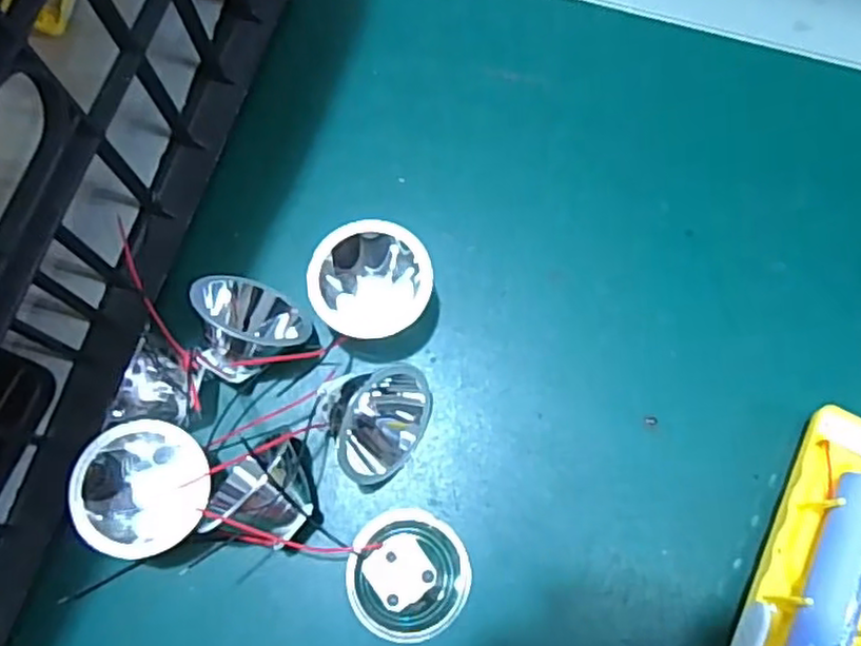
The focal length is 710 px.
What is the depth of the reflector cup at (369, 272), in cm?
27.5
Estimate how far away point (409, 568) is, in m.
0.232
